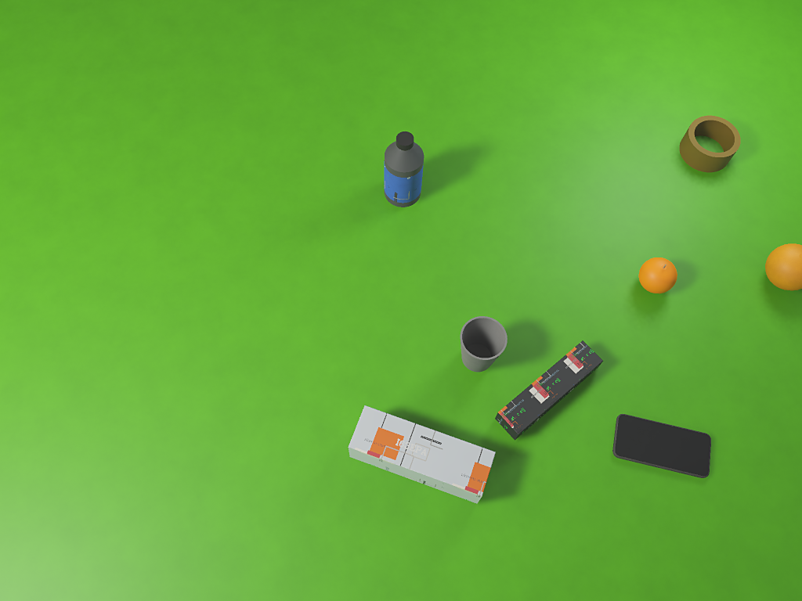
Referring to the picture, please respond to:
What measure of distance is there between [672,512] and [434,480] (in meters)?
0.376

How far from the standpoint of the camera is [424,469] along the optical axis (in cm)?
109.6

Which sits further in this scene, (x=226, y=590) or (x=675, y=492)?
(x=675, y=492)

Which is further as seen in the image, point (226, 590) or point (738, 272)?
point (738, 272)

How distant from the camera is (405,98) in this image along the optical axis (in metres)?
1.474

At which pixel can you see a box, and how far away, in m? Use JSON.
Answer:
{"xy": [421, 454], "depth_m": 1.105}

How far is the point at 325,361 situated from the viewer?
1.233 meters

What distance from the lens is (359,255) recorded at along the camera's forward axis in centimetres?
132.1

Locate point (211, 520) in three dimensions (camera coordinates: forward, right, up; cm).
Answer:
(112.0, -28.7, -33.4)

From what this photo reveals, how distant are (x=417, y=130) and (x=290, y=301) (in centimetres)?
43.5

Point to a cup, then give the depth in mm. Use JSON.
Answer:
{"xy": [482, 343], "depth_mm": 1245}

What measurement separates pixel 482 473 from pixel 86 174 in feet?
2.984

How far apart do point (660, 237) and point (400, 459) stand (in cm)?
64.3

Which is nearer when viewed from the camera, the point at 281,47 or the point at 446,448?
the point at 446,448

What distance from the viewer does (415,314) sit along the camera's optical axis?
1274 mm

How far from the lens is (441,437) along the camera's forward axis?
111.7 cm

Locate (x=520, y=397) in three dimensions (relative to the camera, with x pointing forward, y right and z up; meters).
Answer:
(1.176, 0.190, -0.155)

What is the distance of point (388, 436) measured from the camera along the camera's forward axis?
111.6 centimetres

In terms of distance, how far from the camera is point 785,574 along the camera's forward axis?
110.8cm
